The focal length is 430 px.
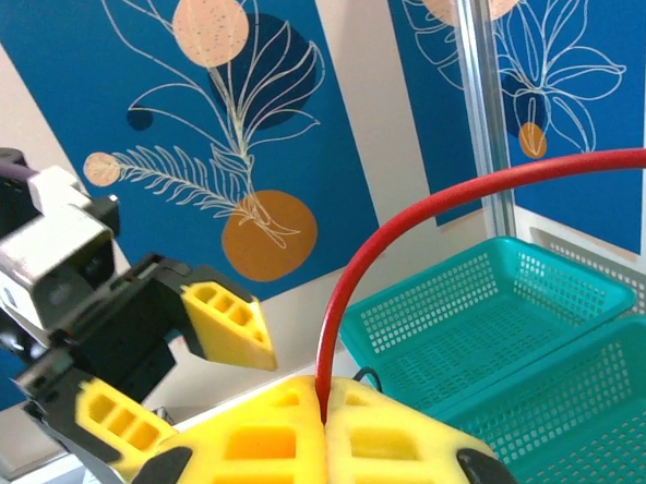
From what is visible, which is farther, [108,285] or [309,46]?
[309,46]

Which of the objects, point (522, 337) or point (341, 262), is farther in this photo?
point (341, 262)

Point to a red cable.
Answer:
(408, 219)

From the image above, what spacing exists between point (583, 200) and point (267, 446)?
0.691 metres

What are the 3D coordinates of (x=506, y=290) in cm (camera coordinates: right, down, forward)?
(32.6, 8.6, 76.1)

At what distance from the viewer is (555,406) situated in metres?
0.500

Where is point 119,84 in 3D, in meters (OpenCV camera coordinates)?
(-0.283, -0.219, 0.592)

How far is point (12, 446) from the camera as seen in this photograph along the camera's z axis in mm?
733

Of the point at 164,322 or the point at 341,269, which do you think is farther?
the point at 341,269

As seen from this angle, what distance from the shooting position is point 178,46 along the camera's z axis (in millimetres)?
596

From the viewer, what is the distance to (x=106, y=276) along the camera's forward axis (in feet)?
0.691

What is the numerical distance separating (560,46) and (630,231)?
0.263 meters

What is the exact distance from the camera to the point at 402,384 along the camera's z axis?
2.173 feet

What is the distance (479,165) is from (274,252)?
1.326 ft

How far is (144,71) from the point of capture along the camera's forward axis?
59.5 centimetres

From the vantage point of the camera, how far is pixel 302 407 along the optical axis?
0.252 feet

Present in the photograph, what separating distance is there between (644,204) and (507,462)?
36.0 centimetres

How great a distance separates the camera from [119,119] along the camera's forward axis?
607 millimetres
